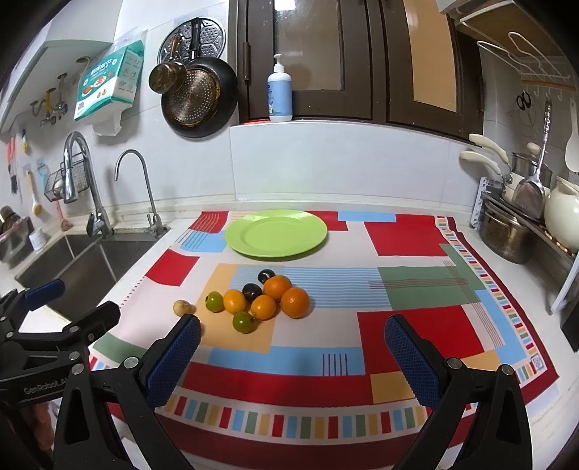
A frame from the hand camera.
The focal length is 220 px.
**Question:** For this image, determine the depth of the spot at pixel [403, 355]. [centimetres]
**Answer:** 8.2cm

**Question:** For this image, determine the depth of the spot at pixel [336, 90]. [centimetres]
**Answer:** 47.3cm

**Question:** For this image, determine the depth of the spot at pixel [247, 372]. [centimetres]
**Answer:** 21.8cm

